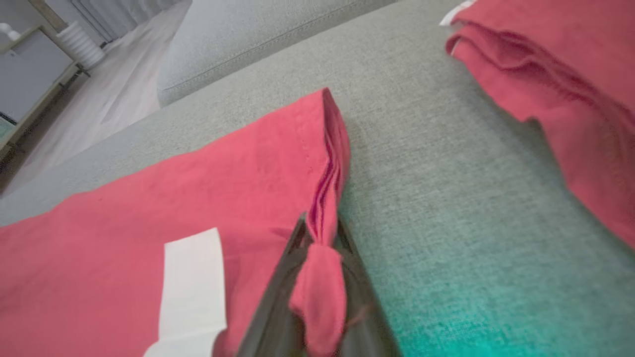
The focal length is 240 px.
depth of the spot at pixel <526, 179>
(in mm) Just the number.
87
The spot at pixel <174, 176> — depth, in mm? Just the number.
132
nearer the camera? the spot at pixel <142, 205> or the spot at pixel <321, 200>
spot at pixel <321, 200>
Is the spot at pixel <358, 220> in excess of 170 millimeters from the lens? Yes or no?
No
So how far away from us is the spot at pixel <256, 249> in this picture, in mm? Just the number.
96
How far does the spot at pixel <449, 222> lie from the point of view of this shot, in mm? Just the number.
87
